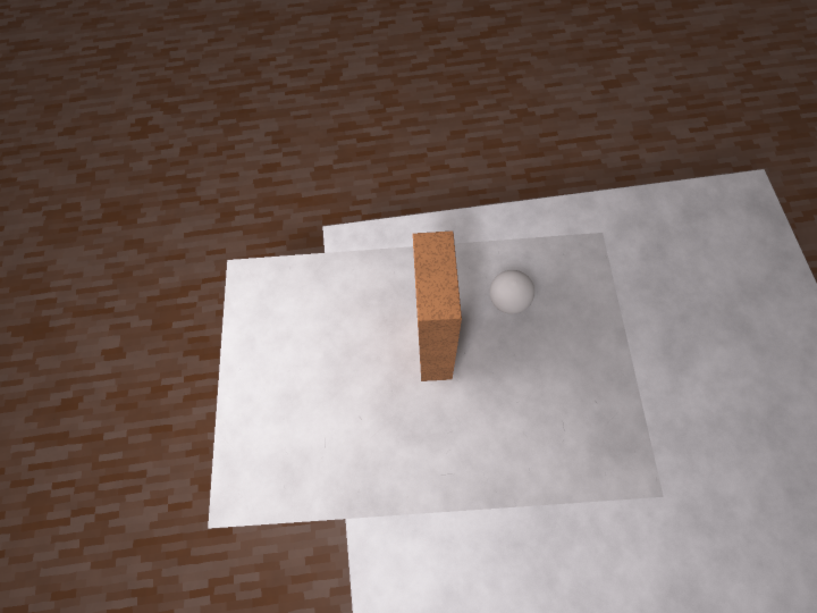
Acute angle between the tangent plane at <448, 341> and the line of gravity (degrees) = 0°
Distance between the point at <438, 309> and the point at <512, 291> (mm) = 243 millimetres
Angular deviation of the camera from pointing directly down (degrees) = 22°
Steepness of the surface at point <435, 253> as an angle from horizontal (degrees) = 0°
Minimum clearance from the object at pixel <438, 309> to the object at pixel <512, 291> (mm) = 67 millimetres
